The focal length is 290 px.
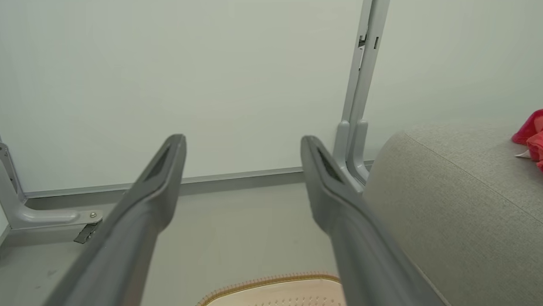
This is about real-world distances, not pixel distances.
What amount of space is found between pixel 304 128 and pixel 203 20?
0.42 meters

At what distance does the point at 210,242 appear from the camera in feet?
2.40

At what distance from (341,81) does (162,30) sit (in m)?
0.51

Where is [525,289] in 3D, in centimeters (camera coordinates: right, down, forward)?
(33.4, 17.9, 41.6)

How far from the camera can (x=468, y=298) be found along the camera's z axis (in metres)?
0.49

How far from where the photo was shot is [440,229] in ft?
1.75

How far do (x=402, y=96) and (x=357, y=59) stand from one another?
212 mm

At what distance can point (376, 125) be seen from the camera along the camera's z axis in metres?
0.96

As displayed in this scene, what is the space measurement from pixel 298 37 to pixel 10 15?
0.65 meters

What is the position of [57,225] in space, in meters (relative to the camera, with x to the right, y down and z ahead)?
(-0.501, 0.175, 0.628)

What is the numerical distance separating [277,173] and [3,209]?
0.71 meters

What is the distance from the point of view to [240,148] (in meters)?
0.84

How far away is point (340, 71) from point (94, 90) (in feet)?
2.14

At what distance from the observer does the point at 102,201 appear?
790mm

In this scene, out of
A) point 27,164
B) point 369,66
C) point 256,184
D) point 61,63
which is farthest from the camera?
point 256,184

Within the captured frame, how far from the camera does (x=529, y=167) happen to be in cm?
49.5

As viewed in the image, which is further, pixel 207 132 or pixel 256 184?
pixel 256 184

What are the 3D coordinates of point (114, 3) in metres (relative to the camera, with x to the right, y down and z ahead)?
(-0.336, -0.322, 0.556)

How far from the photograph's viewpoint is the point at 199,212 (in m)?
0.82

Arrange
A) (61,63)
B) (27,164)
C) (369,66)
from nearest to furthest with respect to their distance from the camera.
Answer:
(61,63)
(27,164)
(369,66)

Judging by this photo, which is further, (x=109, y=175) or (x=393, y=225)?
(x=109, y=175)

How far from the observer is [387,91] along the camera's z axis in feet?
2.97

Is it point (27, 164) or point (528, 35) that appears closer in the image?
point (27, 164)
